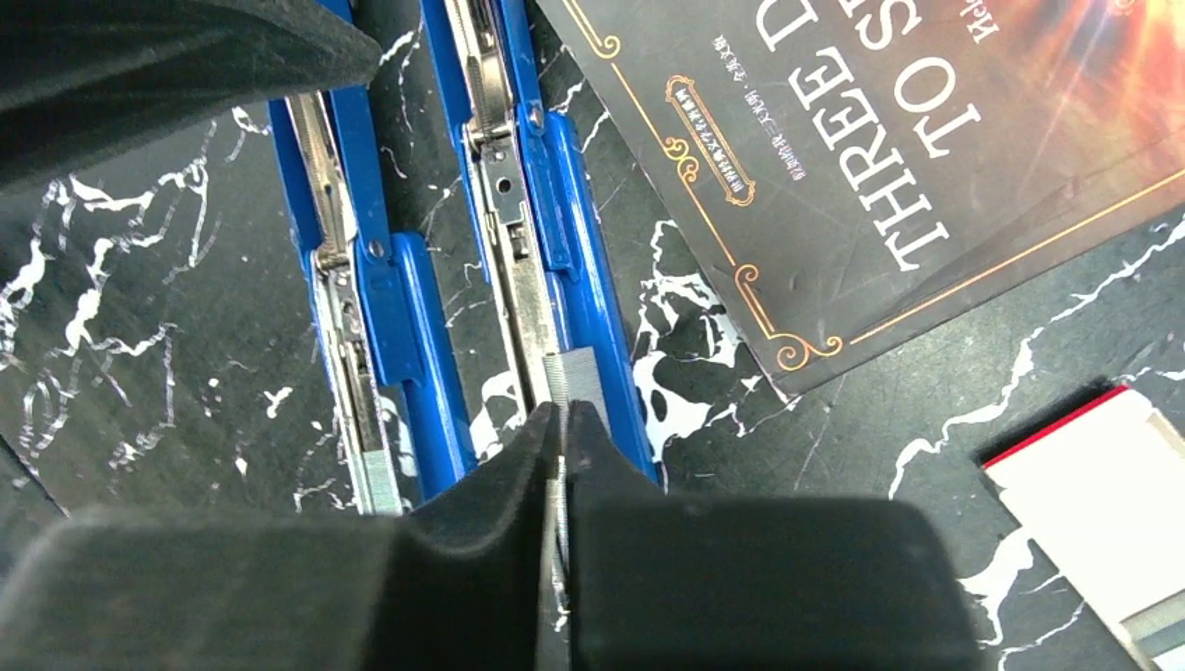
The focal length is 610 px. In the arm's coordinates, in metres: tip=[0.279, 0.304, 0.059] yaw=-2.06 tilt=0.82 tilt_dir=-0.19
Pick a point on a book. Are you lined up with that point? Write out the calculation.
Book: at (895, 150)
Where the gripper would land if lowered vertically: (562, 413)
Gap right in the picture ≈ 0.078 m
Gap up in the picture ≈ 0.064 m
Picture right, in the arm's axes = (cos(yaw), sin(yaw)) = (cos(-2.06), sin(-2.06)) = (-0.470, -0.883)
Picture up, in the arm's axes = (-sin(yaw), cos(yaw)) = (0.883, -0.470)
Move = gap right · picture right + gap up · picture up = 0.078 · (-0.470, -0.883) + 0.064 · (0.883, -0.470) = (0.020, -0.099) m
Target = tip + move = (0.279, 0.304) + (0.020, -0.099) = (0.299, 0.205) m
Length of the move = √(0.020² + (-0.099)²) = 0.101 m
Lined up (within 0.02 m)? 0.101 ≥ 0.02, so no
